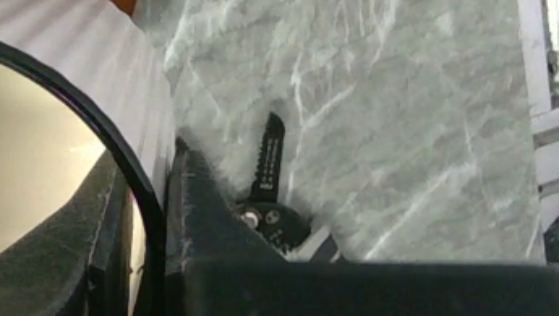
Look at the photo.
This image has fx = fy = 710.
1. How far into the scene is point (266, 146), counting from the camera in centimeters? Round it.
31 cm
2. How far into the scene is point (26, 127), counting from the camera in centimeters? Round it.
18 cm
3. How far into the scene is point (217, 101), counting from the camera in centimeters? Round it.
30 cm
4. How far into the scene is point (141, 109), counting from the camera in centimeters? Round it.
13 cm
5. How far into the scene is point (516, 7), counting from the camera in centimeters? Round it.
32 cm
6. How far into the scene is point (256, 195), counting from the camera in centimeters? Round it.
32 cm
7. What's the range from the camera to point (397, 234) in centimeters? Round it.
35 cm
